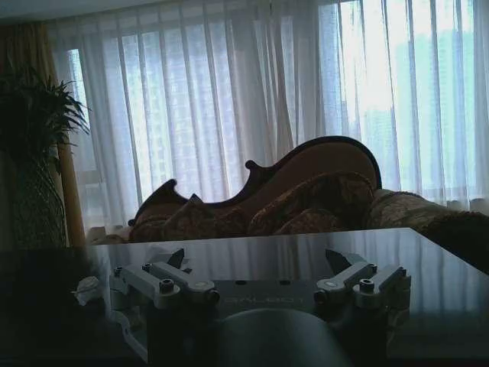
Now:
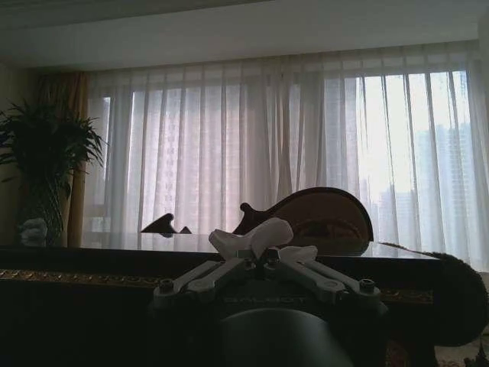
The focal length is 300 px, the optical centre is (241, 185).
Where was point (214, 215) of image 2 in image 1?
[214, 171]
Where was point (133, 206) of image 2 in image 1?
[128, 169]
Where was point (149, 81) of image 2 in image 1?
[119, 26]
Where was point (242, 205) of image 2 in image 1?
[247, 162]
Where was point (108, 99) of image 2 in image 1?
[76, 51]
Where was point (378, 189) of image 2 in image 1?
[379, 126]
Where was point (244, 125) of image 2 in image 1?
[235, 70]
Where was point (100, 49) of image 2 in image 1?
out of view
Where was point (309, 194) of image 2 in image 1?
[316, 145]
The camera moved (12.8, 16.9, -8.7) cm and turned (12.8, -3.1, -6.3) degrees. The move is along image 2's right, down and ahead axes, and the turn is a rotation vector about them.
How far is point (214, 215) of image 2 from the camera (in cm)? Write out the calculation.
Match in image 1: (214, 171)
Lens distortion: small
With the camera's turn undone = (214, 171) rotated by (-12.8, 3.1, 6.3) degrees = (228, 236)
Parallax in y = 236 - 215 = 21 px
Pixels from centre = 236 - 185 = 51 px
Depth = (focal length * move down - pixels from centre * move ahead) / parallax = (300 * 16.9 - 51 * (-8.7)) / 21 = (5070 - (-443.7)) / 21 = 5513.7 / 21 = 262.6 cm
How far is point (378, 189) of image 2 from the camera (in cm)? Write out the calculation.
Match in image 1: (379, 126)
Lens distortion: small
With the camera's turn undone = (379, 126) rotated by (-12.8, 3.1, 6.3) degrees = (399, 210)
Parallax in x = 399 - 378 = 21 px
Pixels from centre = 399 - 241 = 158 px
Depth = (focal length * move right - pixels from centre * move ahead) / parallax = (300 * 12.8 - 158 * (-8.7)) / 21 = (3840 - (-1374.6)) / 21 = 5214.6 / 21 = 248.3 cm
